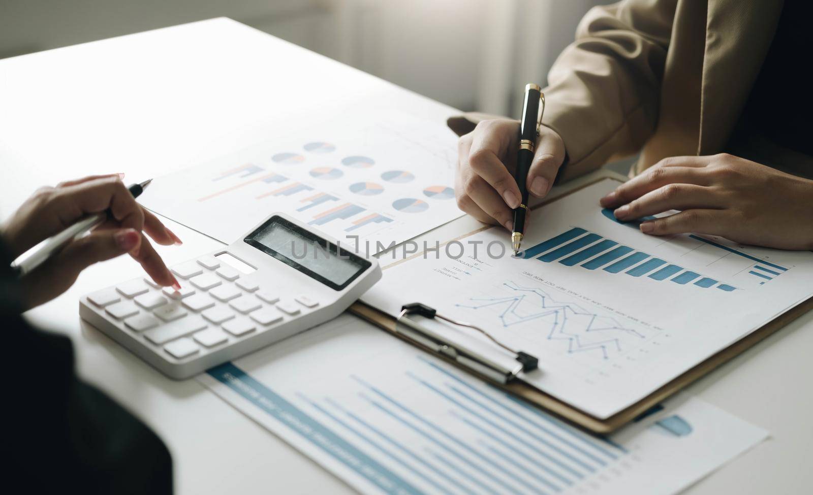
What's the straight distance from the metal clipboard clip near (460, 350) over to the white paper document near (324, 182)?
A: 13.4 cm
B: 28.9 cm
B
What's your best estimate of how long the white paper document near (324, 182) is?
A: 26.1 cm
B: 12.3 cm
A
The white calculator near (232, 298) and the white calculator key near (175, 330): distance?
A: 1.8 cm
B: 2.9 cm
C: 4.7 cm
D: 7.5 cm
C
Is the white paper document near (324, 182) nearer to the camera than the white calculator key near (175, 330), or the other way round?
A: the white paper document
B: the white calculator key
B
